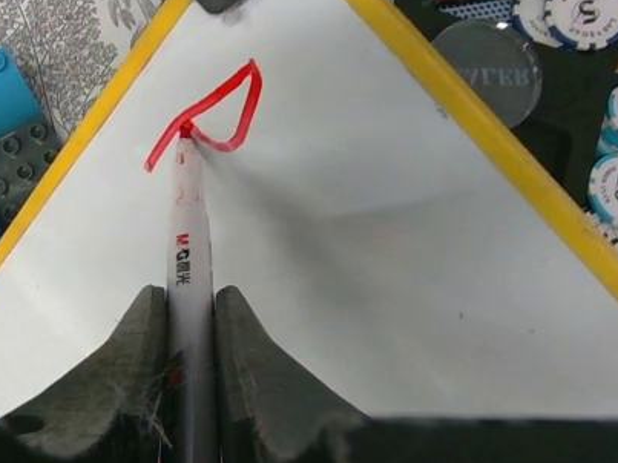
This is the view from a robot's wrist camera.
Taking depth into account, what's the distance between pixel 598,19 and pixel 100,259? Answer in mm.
280 mm
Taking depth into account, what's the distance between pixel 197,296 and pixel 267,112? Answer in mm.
55 mm
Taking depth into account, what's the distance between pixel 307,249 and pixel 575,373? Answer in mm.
68 mm
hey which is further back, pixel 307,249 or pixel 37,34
Pixel 37,34
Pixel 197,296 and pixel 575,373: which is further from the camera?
Pixel 575,373
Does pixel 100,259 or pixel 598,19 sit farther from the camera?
Pixel 598,19
